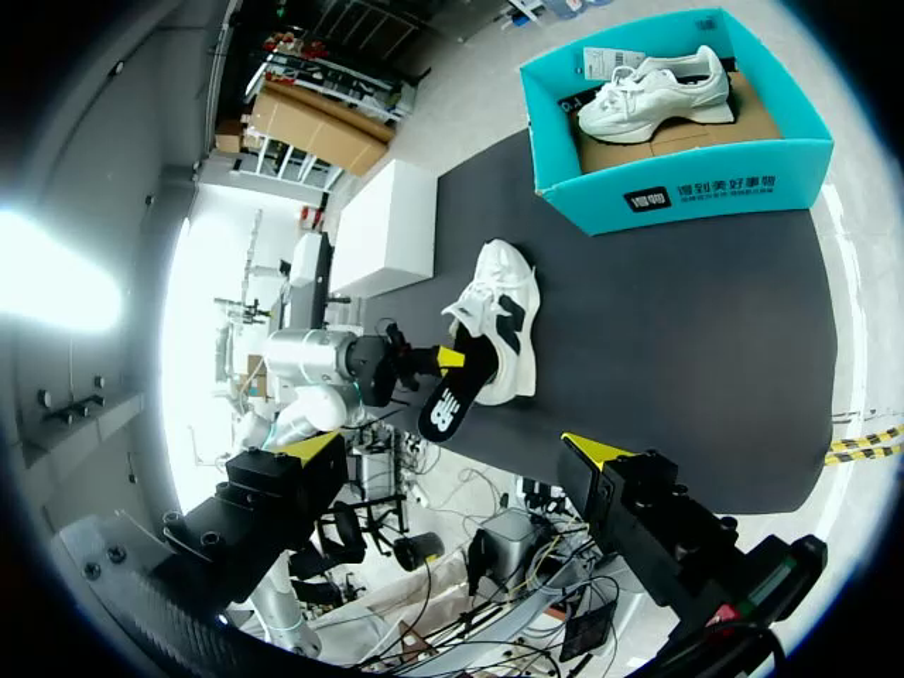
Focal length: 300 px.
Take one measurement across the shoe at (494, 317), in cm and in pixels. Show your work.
Real span ≈ 25.8 cm
Endpoints: (478, 254), (514, 396)
Span in pixels = √((514 − 478)² + (396 − 254)²) = 146 px
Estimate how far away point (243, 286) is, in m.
3.224
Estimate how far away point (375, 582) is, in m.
2.484
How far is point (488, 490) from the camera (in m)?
1.491
